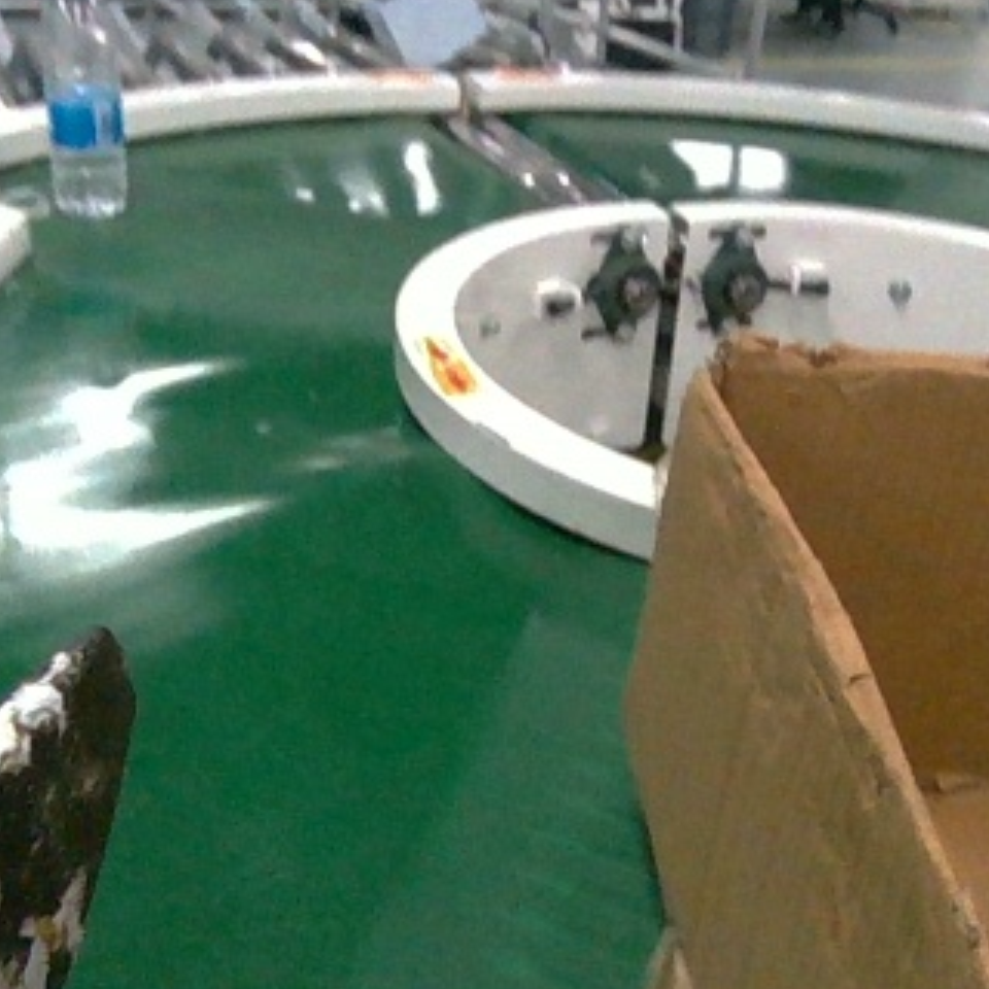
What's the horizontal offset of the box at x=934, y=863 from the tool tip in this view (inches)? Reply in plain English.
The lateral move that lines the hand up with the box at x=934, y=863 is 2.4 in right.
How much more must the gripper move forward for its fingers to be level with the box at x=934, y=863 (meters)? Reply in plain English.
Projected onto the approach axis, the distance from the fingertips to the box at x=934, y=863 comes to 0.072 m.
